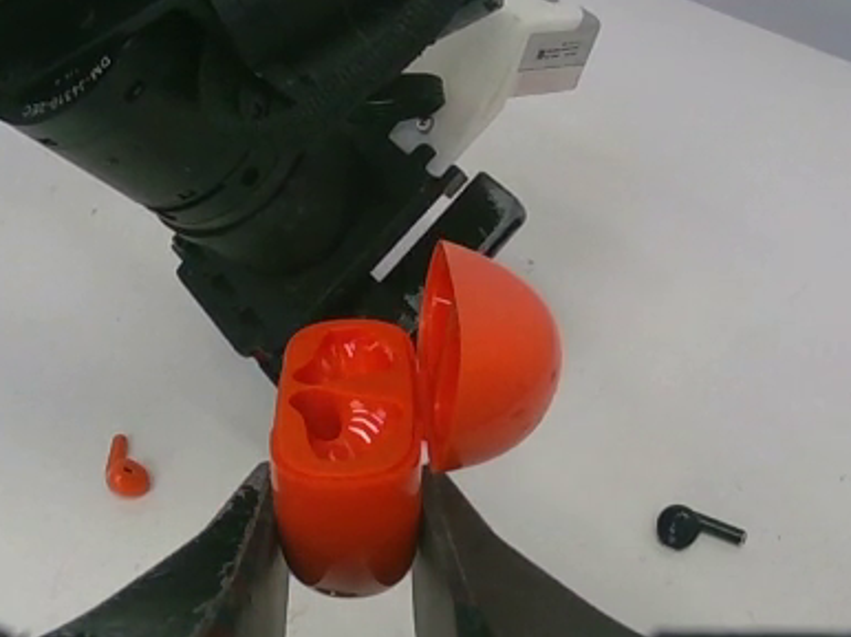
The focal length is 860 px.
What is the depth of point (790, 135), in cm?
49.1
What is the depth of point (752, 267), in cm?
42.1
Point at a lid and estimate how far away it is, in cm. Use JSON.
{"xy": [486, 342], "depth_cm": 10.6}
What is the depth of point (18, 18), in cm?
18.5
